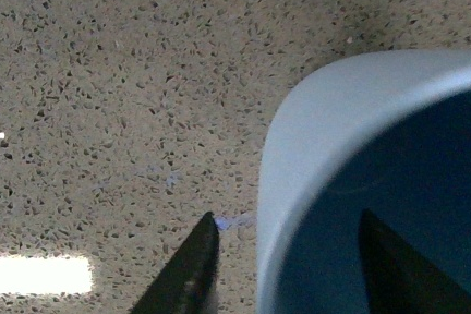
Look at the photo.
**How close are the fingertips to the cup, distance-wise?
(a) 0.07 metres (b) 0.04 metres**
b

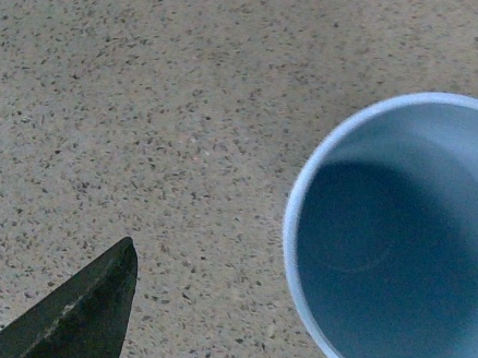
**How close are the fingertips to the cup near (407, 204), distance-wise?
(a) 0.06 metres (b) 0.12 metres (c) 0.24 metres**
b

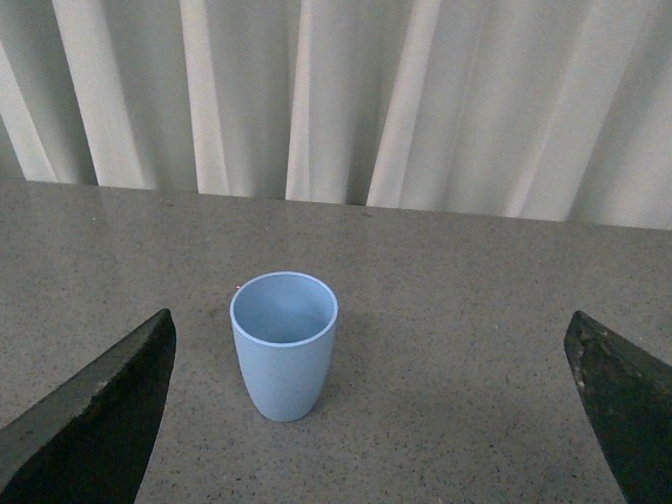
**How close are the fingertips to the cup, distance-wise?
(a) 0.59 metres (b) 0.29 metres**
b

